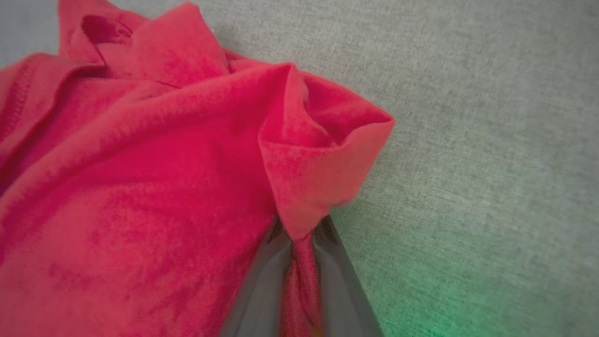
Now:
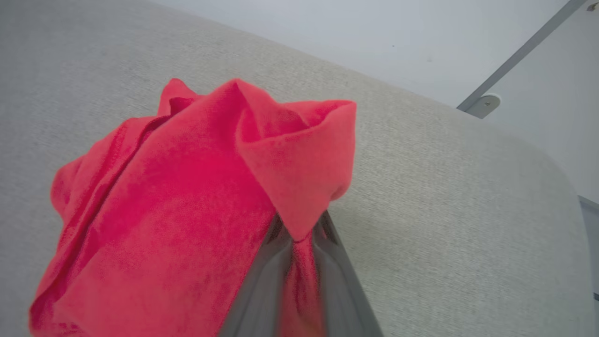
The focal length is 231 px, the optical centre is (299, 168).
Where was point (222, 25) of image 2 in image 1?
out of view
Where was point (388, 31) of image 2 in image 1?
out of view
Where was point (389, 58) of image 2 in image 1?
out of view
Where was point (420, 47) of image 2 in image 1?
out of view
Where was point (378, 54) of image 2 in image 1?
out of view
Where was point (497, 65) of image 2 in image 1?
out of view
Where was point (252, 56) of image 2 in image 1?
out of view
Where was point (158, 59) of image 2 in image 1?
out of view
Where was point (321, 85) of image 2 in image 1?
out of view
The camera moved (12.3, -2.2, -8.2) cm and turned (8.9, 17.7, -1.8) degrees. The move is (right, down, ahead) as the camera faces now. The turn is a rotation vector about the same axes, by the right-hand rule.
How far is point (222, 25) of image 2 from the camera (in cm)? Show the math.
Same point in image 1: out of view, so can't triangulate
Depth ≈ 29.3 cm
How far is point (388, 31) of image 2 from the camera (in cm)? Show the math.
Same point in image 1: out of view, so can't triangulate
Depth ≈ 36.0 cm
